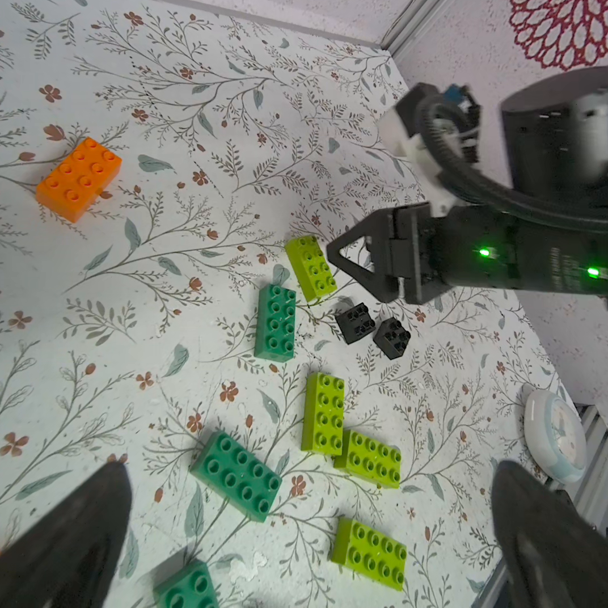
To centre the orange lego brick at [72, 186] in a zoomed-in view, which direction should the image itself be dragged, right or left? right
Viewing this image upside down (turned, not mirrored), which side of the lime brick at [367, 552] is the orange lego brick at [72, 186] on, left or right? right
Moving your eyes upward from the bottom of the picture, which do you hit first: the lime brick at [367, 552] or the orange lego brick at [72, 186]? the lime brick
